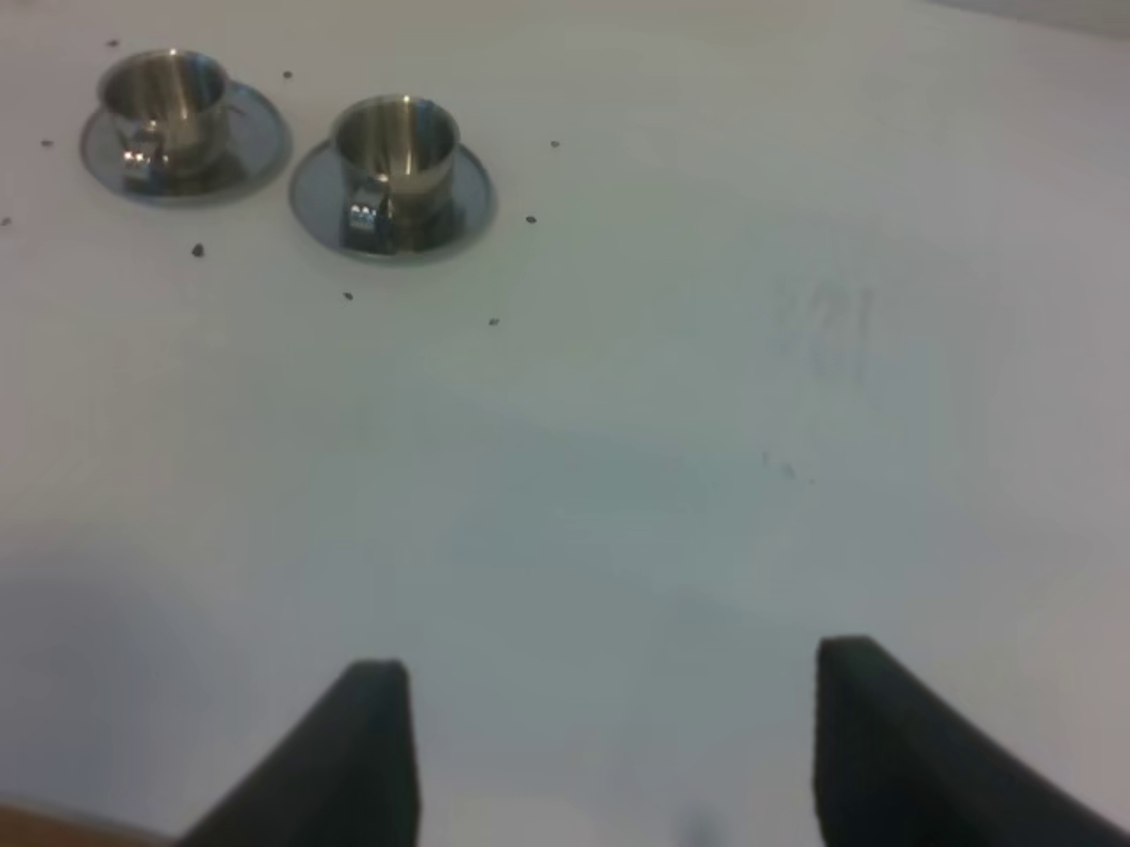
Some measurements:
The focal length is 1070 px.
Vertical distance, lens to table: 36 centimetres
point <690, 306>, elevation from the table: 0 centimetres
